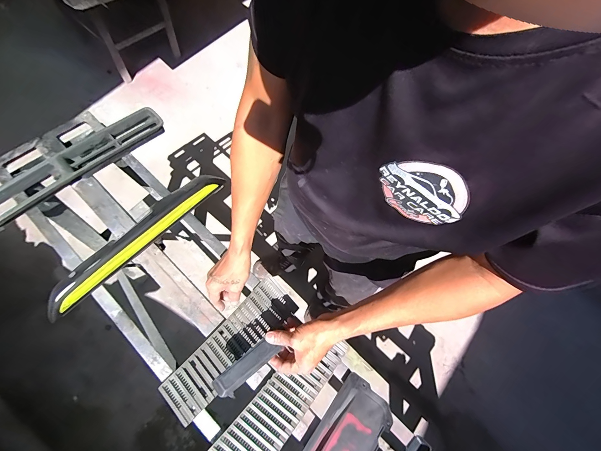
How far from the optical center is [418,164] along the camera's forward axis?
0.732 ft

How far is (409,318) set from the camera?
0.387 meters

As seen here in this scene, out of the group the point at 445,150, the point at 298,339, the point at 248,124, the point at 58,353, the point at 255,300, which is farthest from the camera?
the point at 58,353

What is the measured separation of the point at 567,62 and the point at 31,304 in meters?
2.068

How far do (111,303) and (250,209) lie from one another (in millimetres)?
383

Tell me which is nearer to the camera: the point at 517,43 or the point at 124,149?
the point at 517,43

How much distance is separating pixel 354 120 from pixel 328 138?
4.2 cm

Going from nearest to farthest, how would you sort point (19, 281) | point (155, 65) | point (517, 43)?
point (517, 43) < point (19, 281) < point (155, 65)

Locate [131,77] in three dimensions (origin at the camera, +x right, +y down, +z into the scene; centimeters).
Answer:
(-109.4, -95.5, 174.0)

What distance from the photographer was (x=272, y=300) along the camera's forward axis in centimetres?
58.3

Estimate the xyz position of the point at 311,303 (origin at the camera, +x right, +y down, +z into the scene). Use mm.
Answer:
(56, 387, 1340)

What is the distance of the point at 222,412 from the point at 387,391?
3.250 feet

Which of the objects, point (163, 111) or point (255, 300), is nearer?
point (255, 300)

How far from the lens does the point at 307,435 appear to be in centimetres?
50.2

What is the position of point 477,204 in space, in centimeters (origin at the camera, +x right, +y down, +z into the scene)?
(14.8, -1.7, 22.5)

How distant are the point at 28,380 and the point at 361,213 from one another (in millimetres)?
1660

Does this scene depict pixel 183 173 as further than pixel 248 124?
Yes

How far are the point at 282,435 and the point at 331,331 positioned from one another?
248 millimetres

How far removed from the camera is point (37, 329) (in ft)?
4.309

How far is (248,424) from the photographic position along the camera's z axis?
0.497 metres

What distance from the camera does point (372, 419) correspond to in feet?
1.683

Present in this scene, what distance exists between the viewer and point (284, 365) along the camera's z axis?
0.462m

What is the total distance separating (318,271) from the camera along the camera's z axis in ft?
4.655
